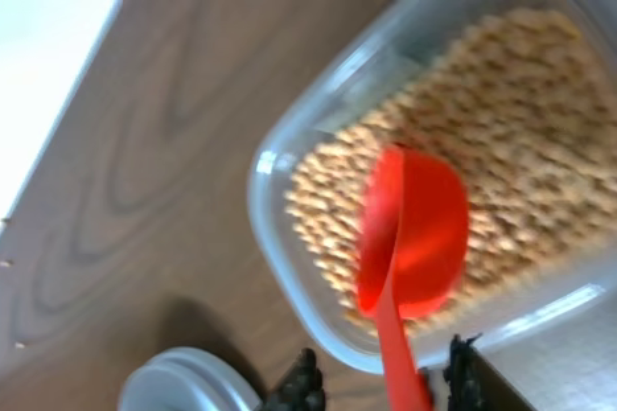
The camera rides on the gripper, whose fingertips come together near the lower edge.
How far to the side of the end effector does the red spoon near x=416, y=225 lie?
Right by 1.5 cm
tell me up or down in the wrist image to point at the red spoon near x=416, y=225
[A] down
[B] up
B
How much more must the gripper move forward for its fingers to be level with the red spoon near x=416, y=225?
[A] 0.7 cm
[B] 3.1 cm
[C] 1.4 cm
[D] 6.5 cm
D
